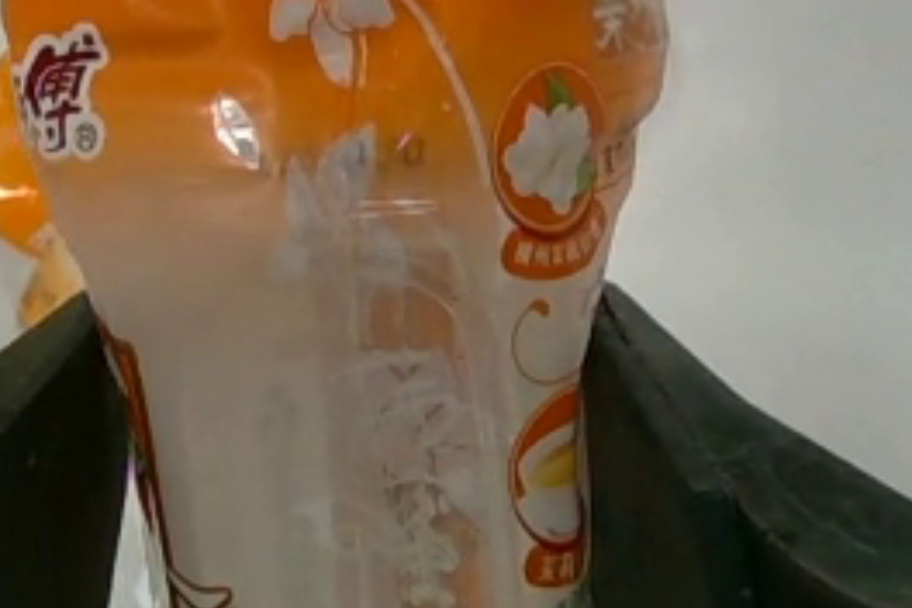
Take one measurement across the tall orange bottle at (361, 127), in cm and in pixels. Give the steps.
Actual size ≈ 5.1 cm
Edge pixels: (25, 127), (637, 127)
Size in pixels = 637 - 25 = 612 px
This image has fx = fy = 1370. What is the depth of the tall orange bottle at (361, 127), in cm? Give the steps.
Distance from the camera = focal length · actual size / size in pixels = 1370 · 5.1 / 612 = 11.4 cm
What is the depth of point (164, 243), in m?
0.109
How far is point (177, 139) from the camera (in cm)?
10.6
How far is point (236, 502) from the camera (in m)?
0.113
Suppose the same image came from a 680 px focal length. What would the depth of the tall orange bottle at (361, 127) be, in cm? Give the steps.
Distance from the camera = focal length · actual size / size in pixels = 680 · 5.1 / 612 = 5.7 cm
